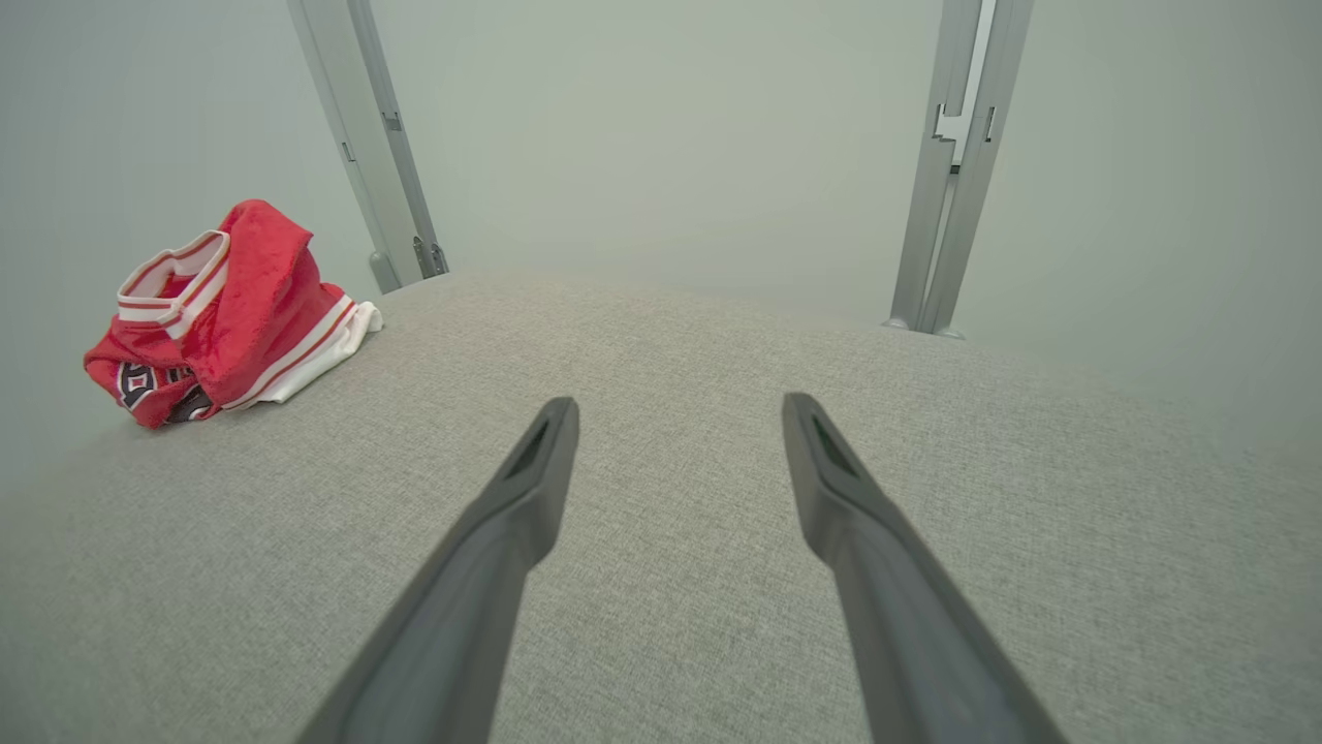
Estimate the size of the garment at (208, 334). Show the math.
Real size ≈ 16.2 cm
Edges: (116, 397), (315, 263)
Size in pixels = √((315 - 116)² + (397 - 263)²) = 240 px
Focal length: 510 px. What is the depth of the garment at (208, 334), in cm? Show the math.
Distance from the camera = focal length × real size / size in pixels = 510 × 16.2 / 240 = 34.4 cm
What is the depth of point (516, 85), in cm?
82.9
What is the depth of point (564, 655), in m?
0.197
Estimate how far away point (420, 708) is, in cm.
5.3
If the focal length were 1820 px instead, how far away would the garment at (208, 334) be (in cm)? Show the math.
Distance from the camera = focal length × real size / size in pixels = 1820 × 16.2 / 240 = 122.8 cm
